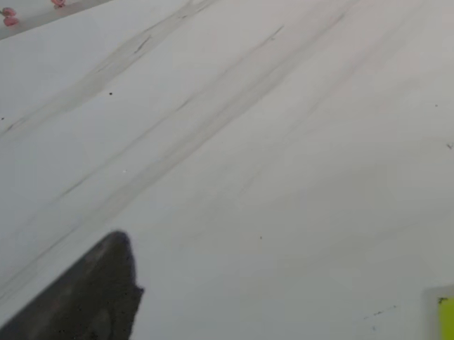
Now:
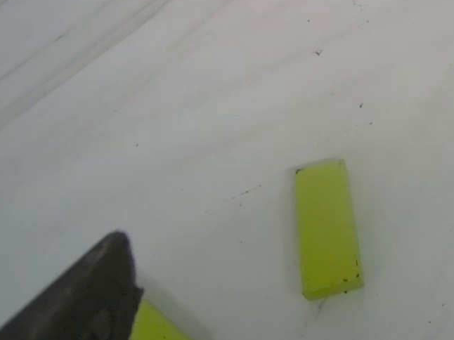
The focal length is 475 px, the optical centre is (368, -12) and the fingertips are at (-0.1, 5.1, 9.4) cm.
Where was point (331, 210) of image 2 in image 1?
out of view
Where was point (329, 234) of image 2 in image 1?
out of view
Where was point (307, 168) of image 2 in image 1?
[452, 298]
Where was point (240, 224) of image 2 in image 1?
out of view
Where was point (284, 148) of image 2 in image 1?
[421, 262]
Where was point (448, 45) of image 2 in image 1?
out of view
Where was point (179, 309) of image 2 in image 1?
out of view
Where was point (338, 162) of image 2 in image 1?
out of view
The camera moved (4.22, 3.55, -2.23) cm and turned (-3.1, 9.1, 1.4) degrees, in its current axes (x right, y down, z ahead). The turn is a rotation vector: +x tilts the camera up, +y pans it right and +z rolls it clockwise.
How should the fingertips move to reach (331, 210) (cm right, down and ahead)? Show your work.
Same point in image 1: out of view, so can't triangulate
Depth ≈ 25.8 cm
Right of the camera ≈ -2.0 cm
Down from the camera ≈ 11.3 cm
Offset = (right, down, depth) - fingertips = (-2.0, 11.3, 25.8) - (-0.1, 5.1, 9.4) = (-1.9, 6.2, 16.4) cm
Between the fingers? no
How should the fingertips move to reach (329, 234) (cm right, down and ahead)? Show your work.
Same point in image 1: out of view, so can't triangulate
Depth ≈ 25.0 cm
Right of the camera ≈ -2.0 cm
Down from the camera ≈ 12.1 cm
Offset = (right, down, depth) - fingertips = (-2.0, 12.1, 25.0) - (-0.1, 5.1, 9.4) = (-1.9, 7.0, 15.6) cm
Between the fingers? no
